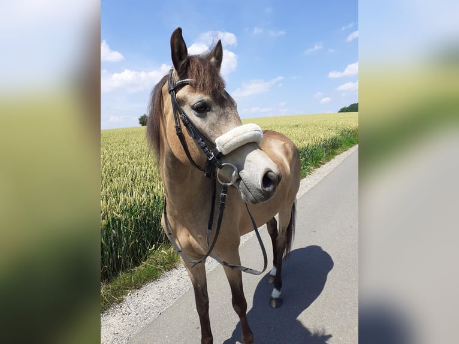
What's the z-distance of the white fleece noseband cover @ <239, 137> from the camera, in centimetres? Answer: About 115.7 centimetres from the camera.
